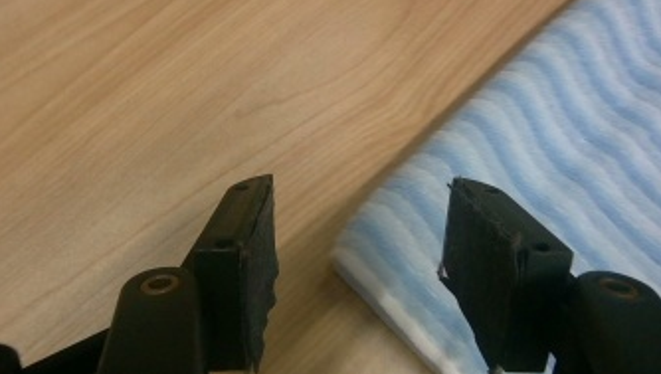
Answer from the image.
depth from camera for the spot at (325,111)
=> 16.1 cm.
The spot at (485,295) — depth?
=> 8.3 cm.
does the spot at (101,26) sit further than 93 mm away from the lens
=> Yes.
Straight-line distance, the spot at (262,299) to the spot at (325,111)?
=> 9.2 cm.
